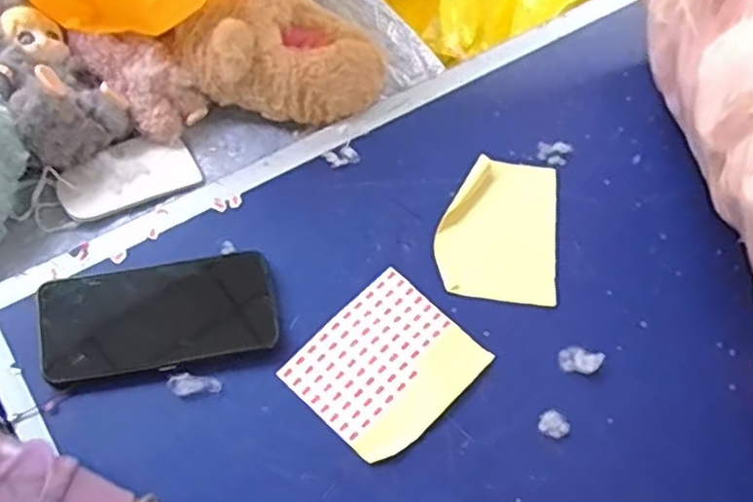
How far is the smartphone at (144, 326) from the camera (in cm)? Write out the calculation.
Edges: (39, 336), (276, 300)
Actual size across the line of sight: about 17.1 cm
Apparent size = sqrt((276 - 39)^2 + (336 - 300)^2) = 240 px
Focal length: about 660 px
Distance = focal length * actual size / apparent size = 660 * 17.1 / 240 = 47.0 cm
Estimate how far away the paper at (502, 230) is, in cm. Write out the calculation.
Edges: (484, 154), (484, 299)
Actual size across the line of sight: about 11.3 cm
Apparent size = 299 - 154 = 145 px
Distance = focal length * actual size / apparent size = 660 * 11.3 / 145 = 51.4 cm
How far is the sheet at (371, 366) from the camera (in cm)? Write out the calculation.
Edges: (439, 309), (327, 425)
Actual size across the line of sight: about 11.6 cm
Apparent size = sqrt((439 - 327)^2 + (425 - 309)^2) = 161 px
Distance = focal length * actual size / apparent size = 660 * 11.6 / 161 = 47.6 cm
